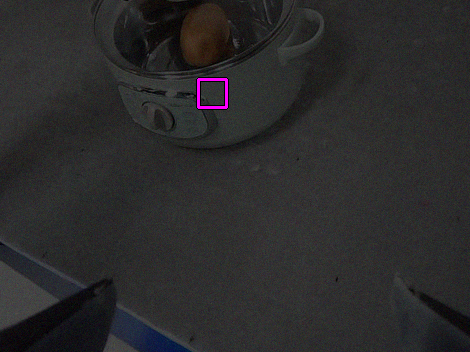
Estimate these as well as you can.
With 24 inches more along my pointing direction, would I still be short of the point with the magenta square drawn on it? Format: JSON {"value": false}
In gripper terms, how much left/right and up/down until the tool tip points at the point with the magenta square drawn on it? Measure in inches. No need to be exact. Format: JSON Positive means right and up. {"right_in": -2, "up_in": 1}
